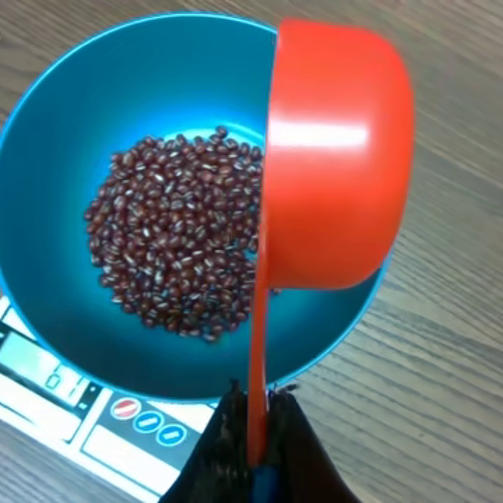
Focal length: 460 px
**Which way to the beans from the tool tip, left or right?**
Left.

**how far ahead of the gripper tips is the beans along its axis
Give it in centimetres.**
14.0 cm.

